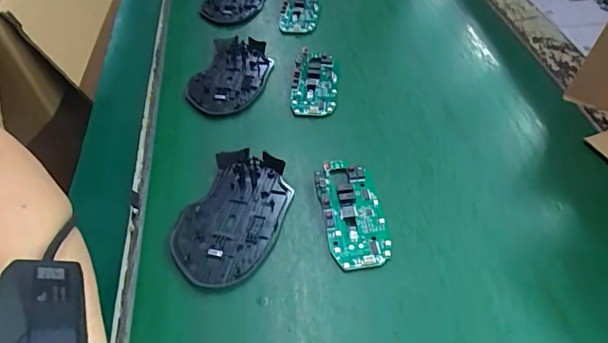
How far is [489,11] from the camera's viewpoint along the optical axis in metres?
0.492

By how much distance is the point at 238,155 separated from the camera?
357mm

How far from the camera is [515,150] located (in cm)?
39.2

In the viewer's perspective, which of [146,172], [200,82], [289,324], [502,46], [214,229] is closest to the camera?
[289,324]

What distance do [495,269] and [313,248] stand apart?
138mm

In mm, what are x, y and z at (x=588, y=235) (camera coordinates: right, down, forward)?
(222, 49, 330)

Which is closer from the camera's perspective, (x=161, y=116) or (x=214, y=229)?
(x=214, y=229)

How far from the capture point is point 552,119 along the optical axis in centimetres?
40.0

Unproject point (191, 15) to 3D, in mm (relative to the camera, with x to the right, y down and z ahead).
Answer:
(-127, -177, 491)

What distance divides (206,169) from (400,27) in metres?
0.373

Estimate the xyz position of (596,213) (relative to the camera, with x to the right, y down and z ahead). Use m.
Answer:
(0.234, 0.034, 0.339)

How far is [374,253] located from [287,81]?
0.195m

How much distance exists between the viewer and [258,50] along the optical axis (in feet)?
1.433

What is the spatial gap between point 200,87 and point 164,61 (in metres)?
0.063

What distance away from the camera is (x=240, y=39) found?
17.34 inches

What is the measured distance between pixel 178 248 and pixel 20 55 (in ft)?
0.901

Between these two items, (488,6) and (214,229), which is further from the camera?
(488,6)

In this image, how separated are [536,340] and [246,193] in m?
0.226

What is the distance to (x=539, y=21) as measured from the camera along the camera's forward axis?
1.558 feet

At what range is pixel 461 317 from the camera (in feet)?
0.949

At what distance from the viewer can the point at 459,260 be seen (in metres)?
0.320

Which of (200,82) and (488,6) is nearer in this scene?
(200,82)

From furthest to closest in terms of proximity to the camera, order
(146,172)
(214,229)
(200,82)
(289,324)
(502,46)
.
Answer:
1. (502,46)
2. (200,82)
3. (146,172)
4. (214,229)
5. (289,324)
